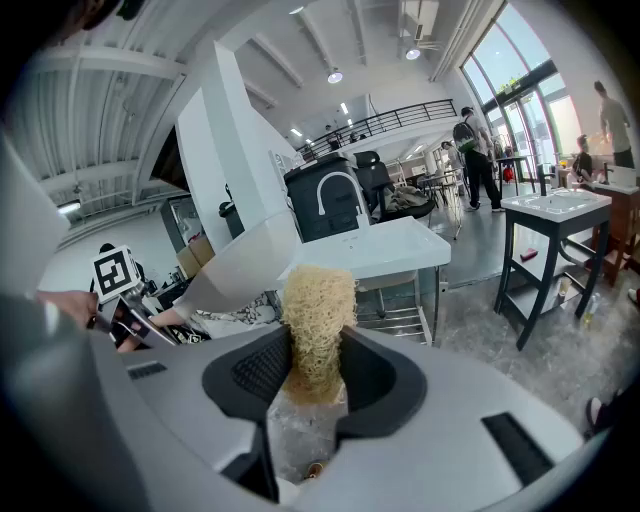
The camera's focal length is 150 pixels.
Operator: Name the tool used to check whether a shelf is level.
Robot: A spirit level
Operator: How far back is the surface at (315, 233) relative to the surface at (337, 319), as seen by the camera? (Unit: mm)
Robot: 1085
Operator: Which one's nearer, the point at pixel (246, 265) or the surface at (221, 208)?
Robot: point at pixel (246, 265)
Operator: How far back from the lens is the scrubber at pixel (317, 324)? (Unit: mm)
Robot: 96
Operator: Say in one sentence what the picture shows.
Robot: The picture shows a gripper holding a rough tan scrubber near a white sink in a large, bright workspace with people in the background.
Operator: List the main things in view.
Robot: Gripper, tan scrubber, sinks, faucet, chair, people, windows, railing
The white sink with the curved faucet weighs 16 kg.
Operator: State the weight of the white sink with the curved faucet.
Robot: The white sink with the curved faucet weighs 16 kg.
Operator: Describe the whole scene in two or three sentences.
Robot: A gripper with dark jaws holds a tan, fibrous scrubber in front of a white sink with a curved faucet. Around it is a bright, high-ceilinged indoor space with another sink on a dark stand, office chairs and several people. Tall windows let in daylight on the right, and a railed upper level runs across the back.
